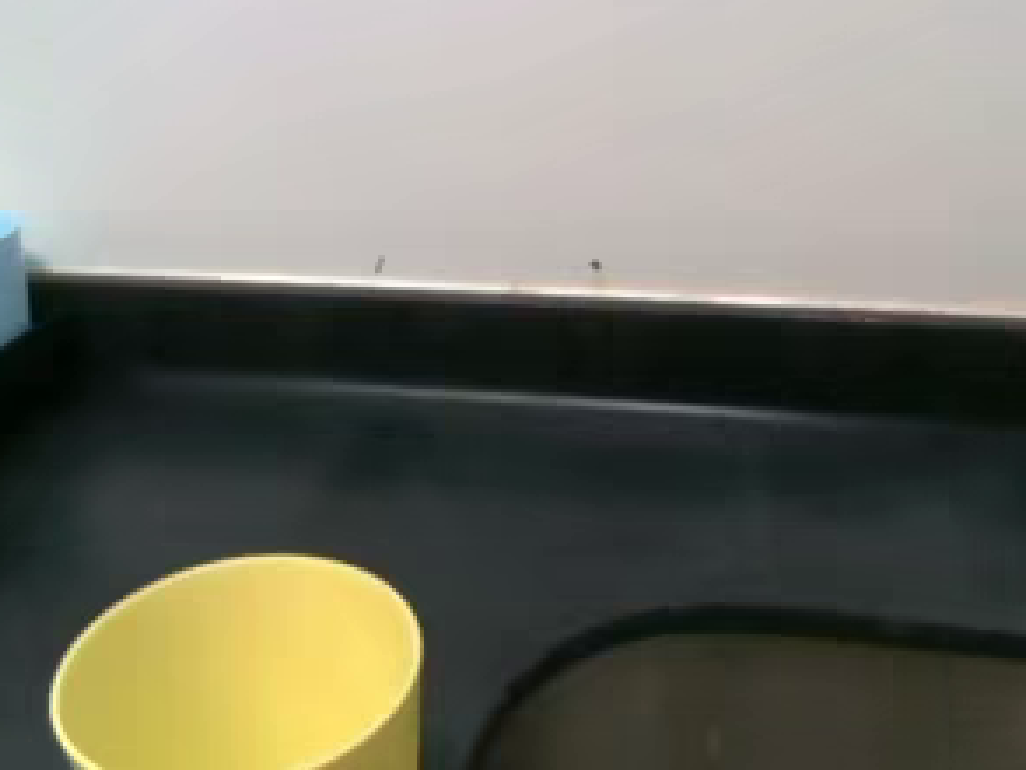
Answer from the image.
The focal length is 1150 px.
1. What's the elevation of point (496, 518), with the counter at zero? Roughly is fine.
Roughly 0 centimeters.
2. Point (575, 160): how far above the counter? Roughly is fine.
Roughly 10 centimeters.
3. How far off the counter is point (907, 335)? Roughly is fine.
Roughly 4 centimeters.
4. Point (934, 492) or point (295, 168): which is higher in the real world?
Point (295, 168).
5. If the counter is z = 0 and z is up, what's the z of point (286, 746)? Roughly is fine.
Roughly 4 centimeters.
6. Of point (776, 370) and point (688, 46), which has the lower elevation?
Point (776, 370).
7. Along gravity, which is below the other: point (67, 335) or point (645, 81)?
Point (67, 335).
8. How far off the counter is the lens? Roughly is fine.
Roughly 25 centimeters.
